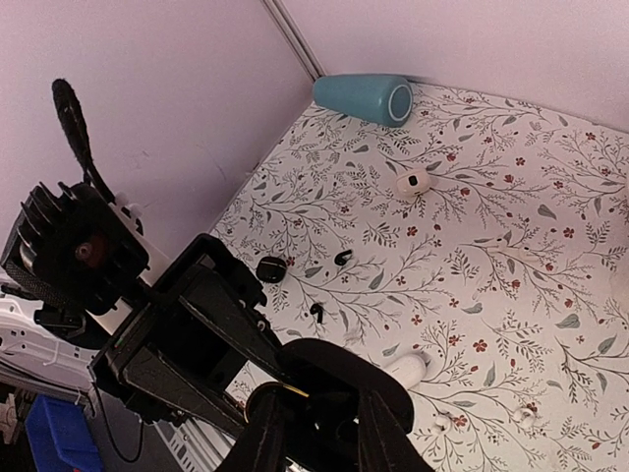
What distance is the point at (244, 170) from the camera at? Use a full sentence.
Seen from the camera, the point at (244, 170) lies at a depth of 78.8 cm.
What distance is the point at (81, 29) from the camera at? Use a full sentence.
Seen from the camera, the point at (81, 29) lies at a depth of 41.2 cm.
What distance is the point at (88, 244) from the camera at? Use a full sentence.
Seen from the camera, the point at (88, 244) lies at a depth of 9.6 cm.
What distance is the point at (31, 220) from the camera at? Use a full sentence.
Seen from the camera, the point at (31, 220) lies at a depth of 8.0 cm.
